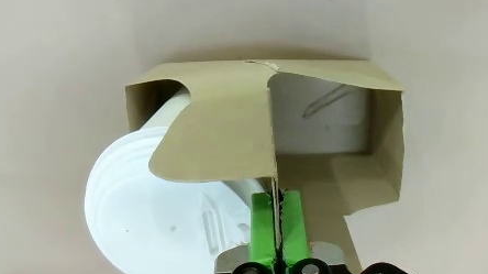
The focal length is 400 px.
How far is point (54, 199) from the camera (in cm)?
37.3
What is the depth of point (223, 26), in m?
0.314
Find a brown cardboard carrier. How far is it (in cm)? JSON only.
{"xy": [220, 139], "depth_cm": 17.0}
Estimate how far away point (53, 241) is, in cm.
39.2
